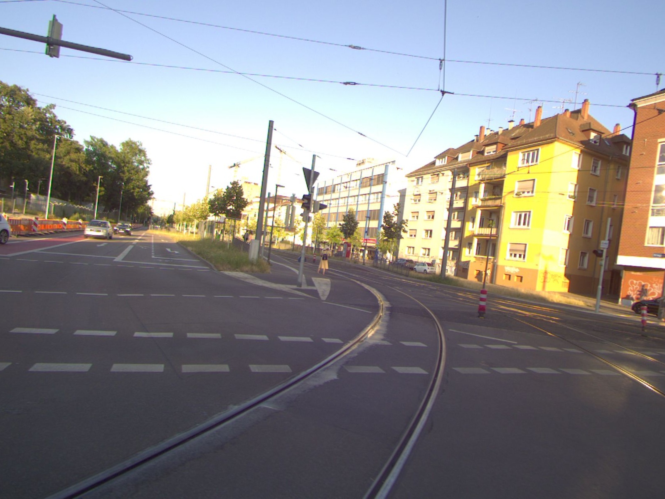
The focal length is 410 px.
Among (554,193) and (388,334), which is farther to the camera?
(554,193)

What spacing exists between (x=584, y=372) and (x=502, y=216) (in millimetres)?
42629

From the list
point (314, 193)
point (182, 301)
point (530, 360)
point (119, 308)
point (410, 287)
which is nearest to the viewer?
point (530, 360)

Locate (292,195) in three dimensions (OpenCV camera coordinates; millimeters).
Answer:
(-2657, -3532, 28112)

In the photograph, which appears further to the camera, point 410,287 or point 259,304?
point 410,287

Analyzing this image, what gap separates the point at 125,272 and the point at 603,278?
157 feet

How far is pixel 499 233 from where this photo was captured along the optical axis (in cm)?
4590

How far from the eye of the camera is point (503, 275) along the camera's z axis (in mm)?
44692

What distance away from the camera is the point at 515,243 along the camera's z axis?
43.8m

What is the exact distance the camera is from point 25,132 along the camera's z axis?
77.4 metres

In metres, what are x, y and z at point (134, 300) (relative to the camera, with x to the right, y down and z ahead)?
(-4.07, 1.02, 8.60)

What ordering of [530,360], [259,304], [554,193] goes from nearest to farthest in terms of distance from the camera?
[530,360], [259,304], [554,193]

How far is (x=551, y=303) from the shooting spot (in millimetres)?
21707

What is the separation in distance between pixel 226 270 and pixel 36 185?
3184 inches

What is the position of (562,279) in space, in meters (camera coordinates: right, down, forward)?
(24.16, 3.03, 41.85)

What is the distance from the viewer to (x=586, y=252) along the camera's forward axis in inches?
1701

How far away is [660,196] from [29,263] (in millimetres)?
40665

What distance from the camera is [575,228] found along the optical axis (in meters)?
42.3

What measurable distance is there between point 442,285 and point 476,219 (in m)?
26.0

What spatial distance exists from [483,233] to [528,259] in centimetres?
758

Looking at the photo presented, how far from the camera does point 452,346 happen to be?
7.44m

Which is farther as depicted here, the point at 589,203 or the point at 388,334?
the point at 589,203

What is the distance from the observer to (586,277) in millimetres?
43242
